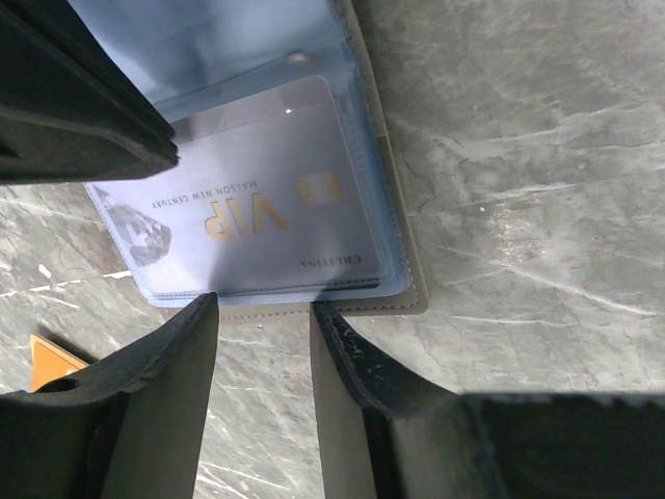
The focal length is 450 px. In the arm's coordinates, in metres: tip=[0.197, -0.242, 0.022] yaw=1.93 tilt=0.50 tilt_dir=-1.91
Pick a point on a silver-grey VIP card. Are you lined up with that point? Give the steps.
Silver-grey VIP card: at (244, 222)
Spot straight below the gripper: (263, 304)
Gap right in the image ≈ -0.003 m
Gap up in the image ≈ 0.033 m
Image right, in the arm's axes = (cos(yaw), sin(yaw)) = (cos(1.93), sin(1.93)) = (-0.352, 0.936)
Image up, in the arm's axes = (-sin(yaw), cos(yaw)) = (-0.936, -0.352)
Move = gap right * image right + gap up * image up = -0.003 * (-0.352, 0.936) + 0.033 * (-0.936, -0.352) = (-0.030, -0.014) m
Goal = tip + move = (0.197, -0.242) + (-0.030, -0.014) = (0.167, -0.256) m
Distance to move = sqrt((-0.030)^2 + (-0.014)^2) = 0.033 m
Lined up (within 0.02 m)? 0.033 >= 0.02, so no
